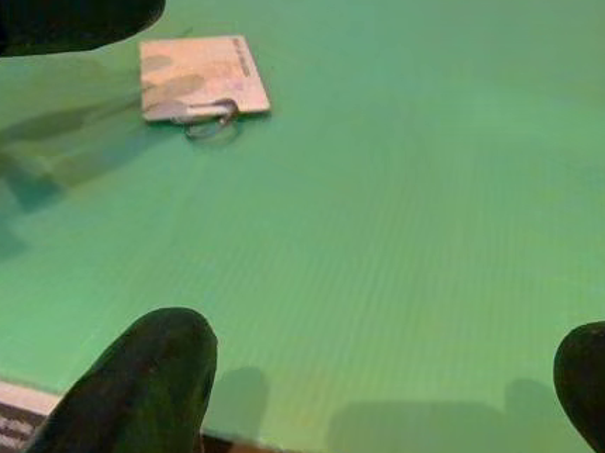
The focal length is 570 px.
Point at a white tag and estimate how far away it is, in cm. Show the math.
Position in the image: (186, 73)
Opposite edges: (142, 83), (258, 75)
Size in pixels = √((258 − 142)² + (83 − 75)²) = 116 px
Real size ≈ 5.5 cm
Distance = focal length × real size / size in pixels = 570 × 5.5 / 116 = 27.0 cm
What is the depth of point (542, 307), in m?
0.190
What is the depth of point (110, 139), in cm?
24.6
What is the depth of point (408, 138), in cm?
25.0
